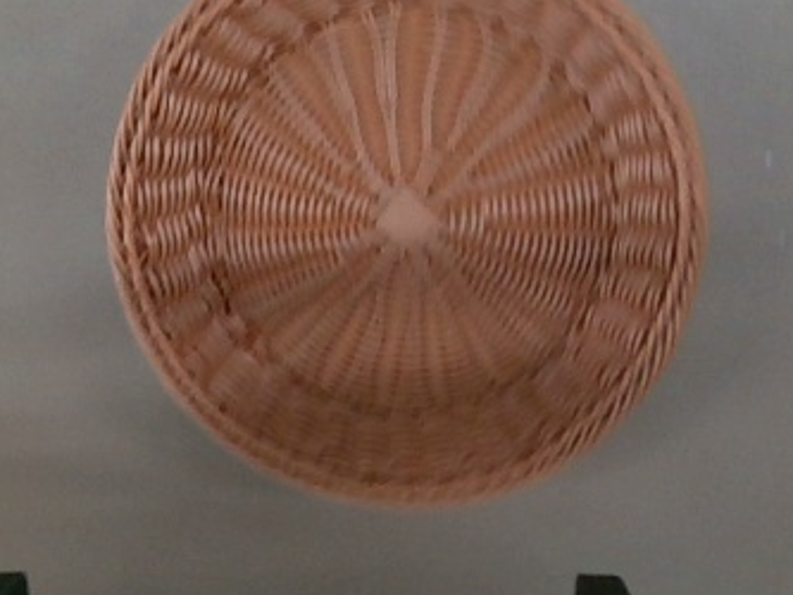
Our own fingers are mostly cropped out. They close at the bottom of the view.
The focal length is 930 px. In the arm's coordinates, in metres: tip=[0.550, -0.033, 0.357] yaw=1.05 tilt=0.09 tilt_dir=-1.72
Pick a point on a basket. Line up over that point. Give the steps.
Basket: pixel (406, 186)
Going straight down, the gripper lands at: (404, 263)
Error right in the picture ≈ 0.001 m
Error up in the picture ≈ 0.042 m
Picture right, in the arm's axes = (cos(yaw), sin(yaw)) = (cos(1.05), sin(1.05)) = (0.498, 0.867)
Picture up, in the arm's axes = (-sin(yaw), cos(yaw)) = (-0.867, 0.498)
Move = error right × picture right + error up × picture up = 0.001 × (0.498, 0.867) + 0.042 × (-0.867, 0.498) = (-0.036, 0.022) m
Goal = tip + move = (0.550, -0.033) + (-0.036, 0.022) = (0.514, -0.011) m
Length of the move = √((-0.036)² + 0.022²) = 0.042 m
Lined up before moving (within 0.02 m)? 0.042 ≥ 0.02, so no
